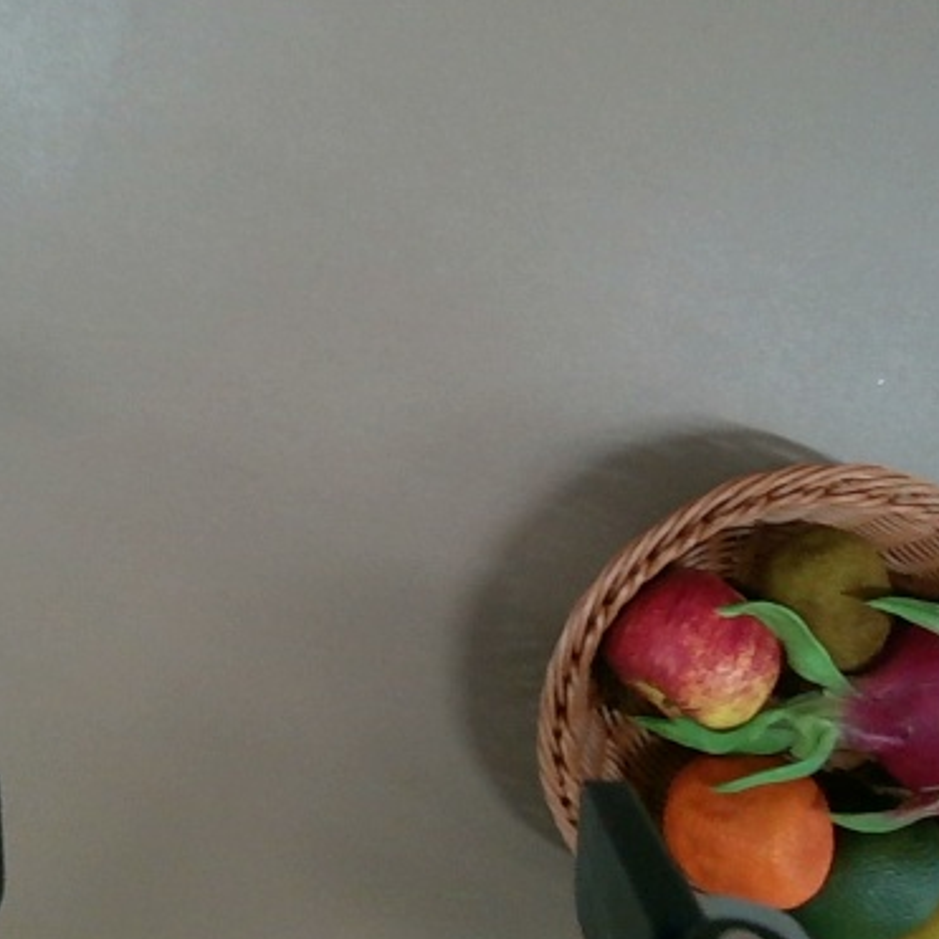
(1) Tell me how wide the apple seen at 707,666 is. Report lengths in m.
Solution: Around 0.070 metres
